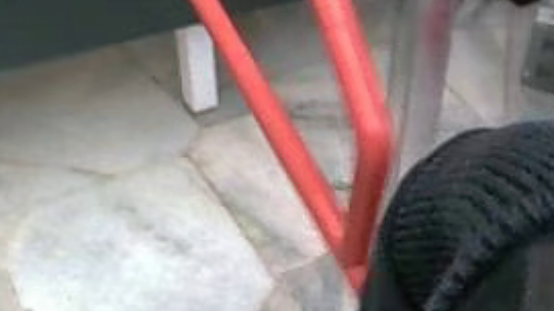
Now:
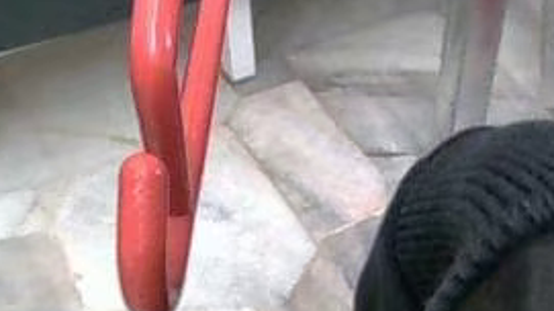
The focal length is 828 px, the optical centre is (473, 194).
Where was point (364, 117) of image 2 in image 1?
[327, 150]
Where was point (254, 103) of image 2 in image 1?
[215, 134]
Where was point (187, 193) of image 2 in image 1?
moved
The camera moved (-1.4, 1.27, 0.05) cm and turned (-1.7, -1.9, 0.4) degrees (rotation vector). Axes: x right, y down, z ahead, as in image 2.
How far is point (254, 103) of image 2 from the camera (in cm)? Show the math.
Match in image 1: (215, 134)
Lens distortion: small
Corrected for the turn = (215, 134) rotated by (1.7, 1.9, -0.4) degrees = (244, 112)
Parallax in x = 244 - 254 = -10 px
Pixels from centre = 244 - 473 = -229 px
Depth = (focal length * move right - pixels from centre * move ahead) / parallax = (828 * (-1.4) - (-229) * 0.05) / (-10) = (-1159.2 - (-11.45)) / (-10) = -1147.75 / (-10) = 114.8 cm
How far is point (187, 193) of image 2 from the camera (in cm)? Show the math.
Match in image 1: it moved, so can't triangulate
Depth by eye ~ 14.1 cm
